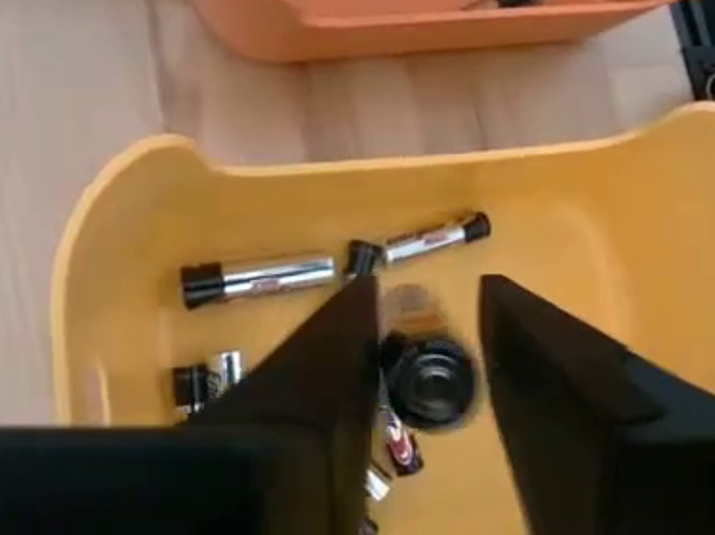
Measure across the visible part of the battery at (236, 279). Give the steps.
Actual size ≈ 5.1 cm
Opposite edges: (181, 289), (333, 262)
Apparent size = √((333 - 181)² + (289 - 262)²) = 154 px
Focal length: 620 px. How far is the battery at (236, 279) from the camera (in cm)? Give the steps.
Distance = focal length · actual size / apparent size = 620 · 5.1 / 154 = 20.5 cm
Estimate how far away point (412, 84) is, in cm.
25.2
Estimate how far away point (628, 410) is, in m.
0.061
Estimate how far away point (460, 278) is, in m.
0.236
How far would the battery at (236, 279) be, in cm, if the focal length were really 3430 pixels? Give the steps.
Distance = focal length · actual size / apparent size = 3430 · 5.1 / 154 = 113.6 cm
